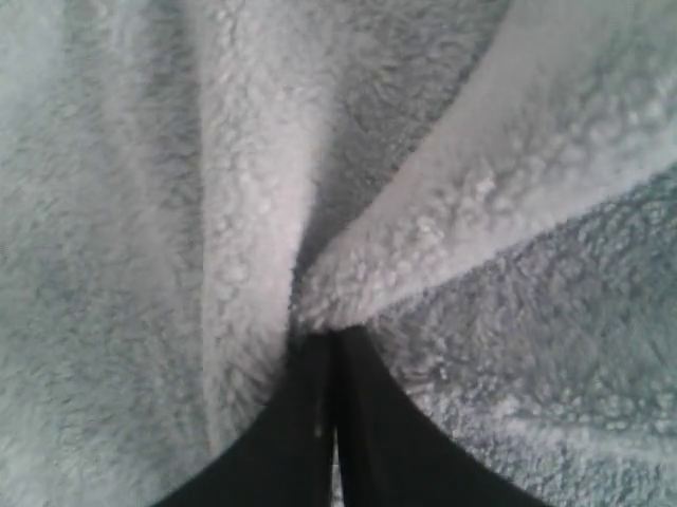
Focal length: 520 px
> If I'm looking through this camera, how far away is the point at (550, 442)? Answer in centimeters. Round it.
11 centimeters
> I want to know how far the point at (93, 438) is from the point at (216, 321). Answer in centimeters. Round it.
5 centimeters
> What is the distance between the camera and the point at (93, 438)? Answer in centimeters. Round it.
13 centimeters
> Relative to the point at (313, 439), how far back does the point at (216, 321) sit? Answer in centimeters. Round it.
4 centimeters
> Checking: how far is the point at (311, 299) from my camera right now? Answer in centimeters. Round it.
11 centimeters
